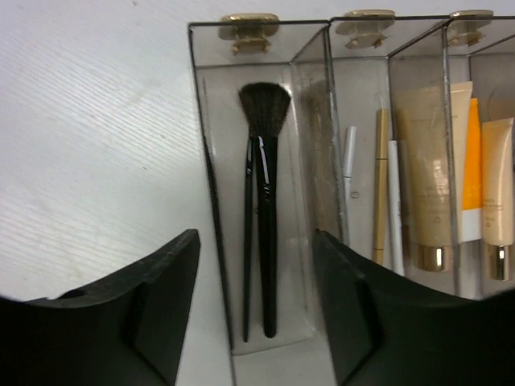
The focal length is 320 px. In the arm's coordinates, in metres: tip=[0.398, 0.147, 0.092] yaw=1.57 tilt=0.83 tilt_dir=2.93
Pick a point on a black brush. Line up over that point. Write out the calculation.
Black brush: pixel (265, 100)
Going straight down, the gripper lands at: (230, 214)
Error right in the picture ≈ 0.025 m
Error up in the picture ≈ 0.082 m
Picture right, in the arm's axes = (cos(yaw), sin(yaw)) = (cos(1.57), sin(1.57)) = (0.001, 1.000)
Picture up, in the arm's axes = (-sin(yaw), cos(yaw)) = (-1.000, 0.001)
Move = error right × picture right + error up × picture up = 0.025 × (0.001, 1.000) + 0.082 × (-1.000, 0.001) = (-0.082, 0.025) m
Target = tip + move = (0.398, 0.147) + (-0.082, 0.025) = (0.316, 0.172) m
Distance to move = √((-0.082)² + 0.025²) = 0.086 m
Lined up before the move (within 0.02 m)? 0.086 ≥ 0.02, so no
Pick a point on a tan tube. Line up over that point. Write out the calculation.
Tan tube: pixel (497, 173)
Going straight down, the gripper lands at: (230, 214)
Error right in the picture ≈ 0.202 m
Error up in the picture ≈ 0.029 m
Picture right, in the arm's axes = (cos(yaw), sin(yaw)) = (cos(1.57), sin(1.57)) = (0.001, 1.000)
Picture up, in the arm's axes = (-sin(yaw), cos(yaw)) = (-1.000, 0.001)
Move = error right × picture right + error up × picture up = 0.202 × (0.001, 1.000) + 0.029 × (-1.000, 0.001) = (-0.029, 0.202) m
Target = tip + move = (0.398, 0.147) + (-0.029, 0.202) = (0.369, 0.349) m
Distance to move = √((-0.029)² + 0.202²) = 0.204 m
Lined up before the move (within 0.02 m)? 0.204 ≥ 0.02, so no
